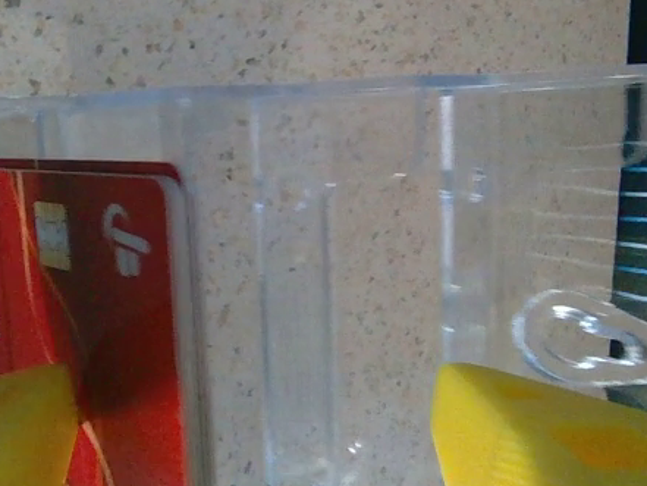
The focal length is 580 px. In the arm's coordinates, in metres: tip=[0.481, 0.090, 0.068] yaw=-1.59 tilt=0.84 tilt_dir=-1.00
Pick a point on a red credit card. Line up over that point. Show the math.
Red credit card: at (81, 245)
Going straight down, the gripper lands at: (97, 325)
Offset right in the image ≈ -0.023 m
Offset up in the image ≈ 0.026 m
Image right, in the arm's axes = (cos(yaw), sin(yaw)) = (cos(-1.59), sin(-1.59)) = (-0.019, -1.000)
Image up, in the arm's axes = (-sin(yaw), cos(yaw)) = (1.000, -0.019)
Move = offset right * image right + offset up * image up = -0.023 * (-0.019, -1.000) + 0.026 * (1.000, -0.019) = (0.026, 0.023) m
Goal = tip + move = (0.481, 0.090) + (0.026, 0.023) = (0.507, 0.113) m
Length of the move = sqrt(0.026^2 + 0.023^2) = 0.035 m
Lined up before the move (within 0.02 m)? 0.035 >= 0.02, so no
